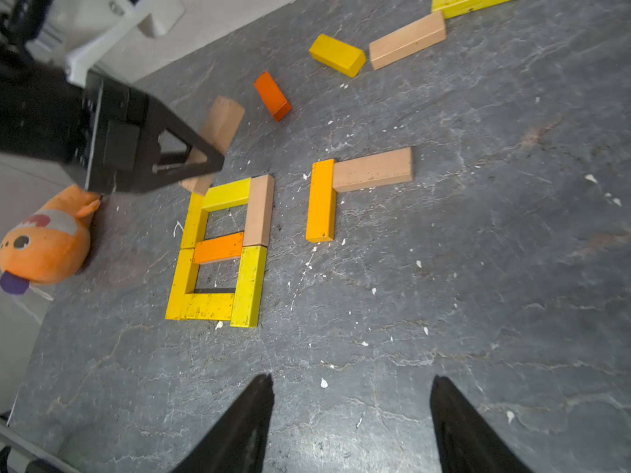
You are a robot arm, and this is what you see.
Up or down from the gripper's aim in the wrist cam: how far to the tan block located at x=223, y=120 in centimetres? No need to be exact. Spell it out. up by seven centimetres
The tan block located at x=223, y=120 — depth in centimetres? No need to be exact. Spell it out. twenty-four centimetres
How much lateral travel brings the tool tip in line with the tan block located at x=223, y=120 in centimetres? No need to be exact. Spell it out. left by twelve centimetres
